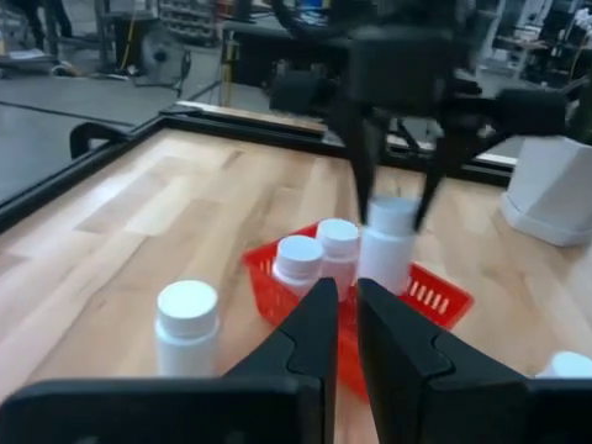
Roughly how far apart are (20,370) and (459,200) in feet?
1.839

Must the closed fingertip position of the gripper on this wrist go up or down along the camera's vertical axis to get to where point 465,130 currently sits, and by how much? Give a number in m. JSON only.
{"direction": "up", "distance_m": 0.077}

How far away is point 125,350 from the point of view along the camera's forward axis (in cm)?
29.6

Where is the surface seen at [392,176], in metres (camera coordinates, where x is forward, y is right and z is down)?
(0.646, 0.158, -0.073)

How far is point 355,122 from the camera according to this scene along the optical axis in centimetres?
26.4

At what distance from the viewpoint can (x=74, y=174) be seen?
50.0 cm

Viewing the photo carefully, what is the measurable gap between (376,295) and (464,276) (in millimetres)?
378

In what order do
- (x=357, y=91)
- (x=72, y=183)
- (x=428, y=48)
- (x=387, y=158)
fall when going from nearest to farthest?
1. (x=428, y=48)
2. (x=357, y=91)
3. (x=72, y=183)
4. (x=387, y=158)

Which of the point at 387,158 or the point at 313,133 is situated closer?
the point at 387,158

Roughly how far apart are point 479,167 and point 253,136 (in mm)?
402

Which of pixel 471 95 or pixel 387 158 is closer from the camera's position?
pixel 471 95

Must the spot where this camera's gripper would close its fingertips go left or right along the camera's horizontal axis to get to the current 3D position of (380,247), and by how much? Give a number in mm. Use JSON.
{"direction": "right", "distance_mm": 47}

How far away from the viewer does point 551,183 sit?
1.586 feet

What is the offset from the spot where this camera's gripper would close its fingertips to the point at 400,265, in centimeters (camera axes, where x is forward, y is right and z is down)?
(18.9, 6.4, 1.3)

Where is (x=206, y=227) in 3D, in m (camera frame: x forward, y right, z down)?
(0.451, -0.100, 0.006)

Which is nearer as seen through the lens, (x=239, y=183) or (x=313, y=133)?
(x=239, y=183)

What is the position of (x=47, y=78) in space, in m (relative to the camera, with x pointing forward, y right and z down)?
(3.924, -2.394, -1.386)

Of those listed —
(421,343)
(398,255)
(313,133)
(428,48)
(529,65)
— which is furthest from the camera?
(529,65)

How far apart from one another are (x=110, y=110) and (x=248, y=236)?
344.8 centimetres

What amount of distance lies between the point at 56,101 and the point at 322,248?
3838 mm

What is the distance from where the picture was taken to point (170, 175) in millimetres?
551

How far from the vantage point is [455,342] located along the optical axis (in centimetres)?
6.8

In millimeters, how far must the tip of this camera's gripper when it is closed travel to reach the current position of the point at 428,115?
143

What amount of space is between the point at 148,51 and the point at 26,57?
1.103 metres

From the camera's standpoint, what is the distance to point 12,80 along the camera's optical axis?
3.747m

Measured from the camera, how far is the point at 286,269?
30.3 centimetres

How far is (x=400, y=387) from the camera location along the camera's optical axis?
0.067m
